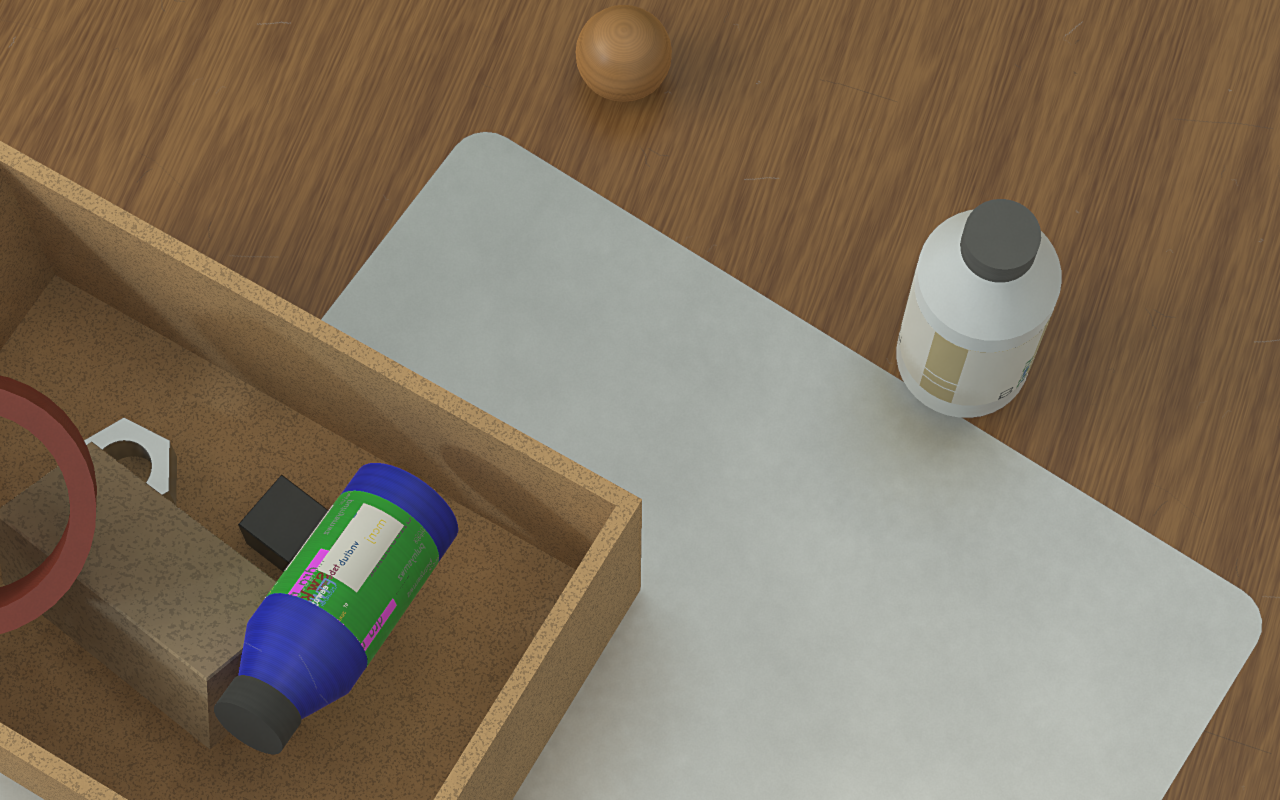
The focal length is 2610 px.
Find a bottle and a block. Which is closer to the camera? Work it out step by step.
Bottle: at (336, 604), depth ≈ 97.3 cm
Block: at (281, 522), depth ≈ 107.4 cm
Compare the depths: 97.3 < 107.4
Closer: bottle
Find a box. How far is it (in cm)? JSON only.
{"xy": [143, 590], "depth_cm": 101.1}
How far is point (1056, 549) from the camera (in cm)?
110.3
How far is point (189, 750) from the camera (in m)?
1.068
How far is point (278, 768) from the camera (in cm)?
106.6
